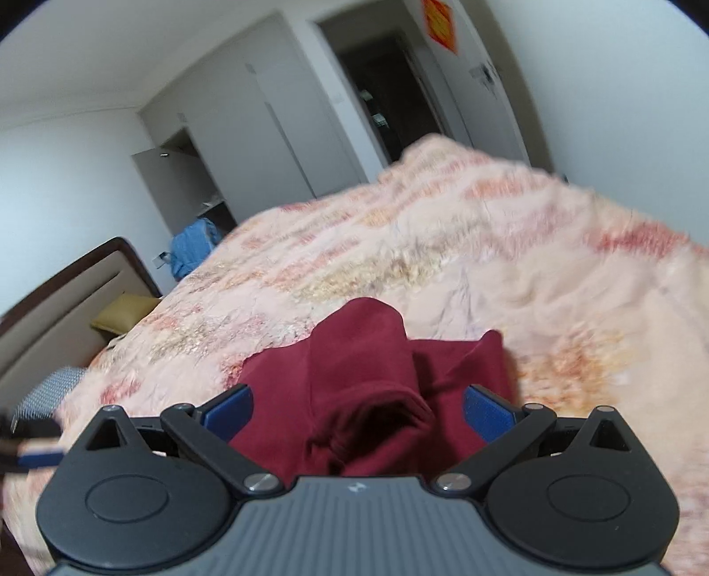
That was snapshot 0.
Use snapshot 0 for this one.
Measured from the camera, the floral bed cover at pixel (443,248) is 46 cm away.
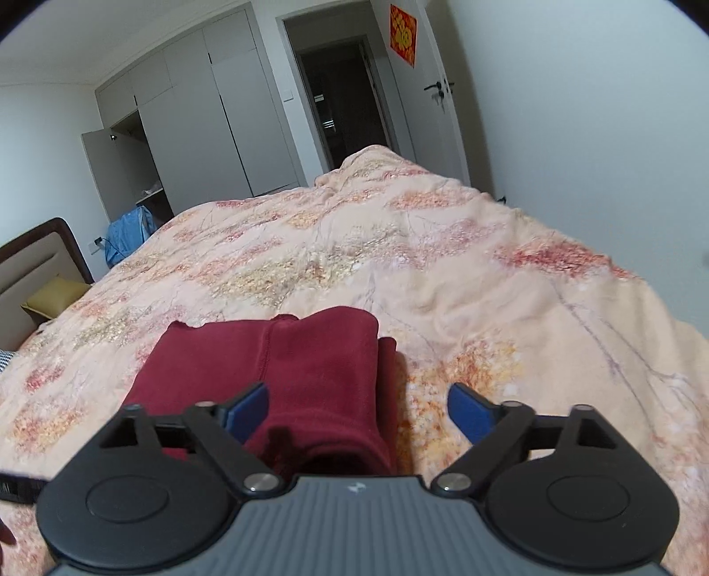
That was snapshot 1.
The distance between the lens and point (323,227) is 67 cm.
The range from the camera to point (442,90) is 170 cm.
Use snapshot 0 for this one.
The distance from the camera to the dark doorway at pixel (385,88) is 352 cm.
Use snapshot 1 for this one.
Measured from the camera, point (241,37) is 195 cm away.
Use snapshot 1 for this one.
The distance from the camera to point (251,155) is 250 cm.
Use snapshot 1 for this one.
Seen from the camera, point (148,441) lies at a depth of 7 cm.
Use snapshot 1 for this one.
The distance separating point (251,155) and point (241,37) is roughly 115 cm.
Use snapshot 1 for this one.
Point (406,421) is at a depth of 22 cm.
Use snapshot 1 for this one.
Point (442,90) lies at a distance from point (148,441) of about 224 cm.
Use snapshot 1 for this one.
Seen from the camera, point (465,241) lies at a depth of 40 cm.
